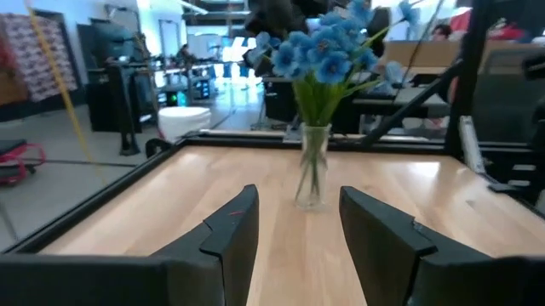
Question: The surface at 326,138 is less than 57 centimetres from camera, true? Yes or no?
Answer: yes

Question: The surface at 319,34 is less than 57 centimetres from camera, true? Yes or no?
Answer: yes

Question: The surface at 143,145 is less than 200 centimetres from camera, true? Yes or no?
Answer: no

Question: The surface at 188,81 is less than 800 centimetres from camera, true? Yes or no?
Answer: yes

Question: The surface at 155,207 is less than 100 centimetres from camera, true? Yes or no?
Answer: yes

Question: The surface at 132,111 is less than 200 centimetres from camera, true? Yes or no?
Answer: no

